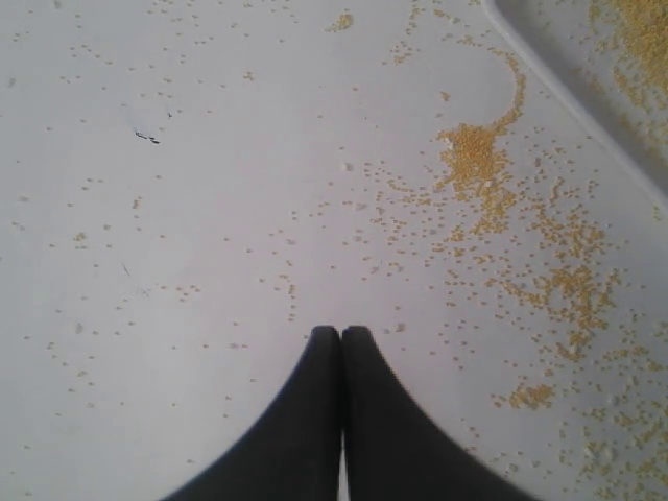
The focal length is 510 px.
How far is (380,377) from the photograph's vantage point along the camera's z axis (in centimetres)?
9.1

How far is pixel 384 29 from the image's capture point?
27.4 centimetres

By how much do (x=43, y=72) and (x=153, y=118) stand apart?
0.218ft

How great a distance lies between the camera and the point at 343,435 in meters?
0.094

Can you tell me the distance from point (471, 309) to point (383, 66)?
0.132m

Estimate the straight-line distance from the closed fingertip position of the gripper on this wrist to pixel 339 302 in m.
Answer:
0.132

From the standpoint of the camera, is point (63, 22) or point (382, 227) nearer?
point (382, 227)

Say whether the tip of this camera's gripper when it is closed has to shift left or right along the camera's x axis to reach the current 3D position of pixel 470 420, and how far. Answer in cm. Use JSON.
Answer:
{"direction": "right", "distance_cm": 6.2}

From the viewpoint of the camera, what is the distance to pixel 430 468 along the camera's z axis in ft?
0.214

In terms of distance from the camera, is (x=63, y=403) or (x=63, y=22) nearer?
(x=63, y=403)

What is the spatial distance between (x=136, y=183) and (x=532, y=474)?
0.775 ft

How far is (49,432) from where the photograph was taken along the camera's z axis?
9.73 inches

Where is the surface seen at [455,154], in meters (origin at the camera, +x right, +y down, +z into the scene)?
(0.062, -0.037, 0.261)

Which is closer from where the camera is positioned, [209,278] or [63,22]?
[209,278]

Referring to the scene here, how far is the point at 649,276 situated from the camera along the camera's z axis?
248 mm

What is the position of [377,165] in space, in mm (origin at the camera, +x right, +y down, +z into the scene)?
(22, -32, 262)

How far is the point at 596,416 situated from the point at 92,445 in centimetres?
23.5

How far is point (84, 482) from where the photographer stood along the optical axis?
0.798 feet

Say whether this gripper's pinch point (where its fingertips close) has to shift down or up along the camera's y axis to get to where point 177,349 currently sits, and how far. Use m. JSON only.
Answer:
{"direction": "down", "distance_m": 0.027}

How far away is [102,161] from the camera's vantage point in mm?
267

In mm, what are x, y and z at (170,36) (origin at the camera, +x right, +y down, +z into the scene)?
(-87, -103, 278)

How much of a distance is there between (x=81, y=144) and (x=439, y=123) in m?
0.186

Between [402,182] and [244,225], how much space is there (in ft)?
0.271

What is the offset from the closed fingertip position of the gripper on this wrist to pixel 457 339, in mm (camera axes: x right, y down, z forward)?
(58, 22, 127)

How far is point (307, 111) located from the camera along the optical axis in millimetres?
268
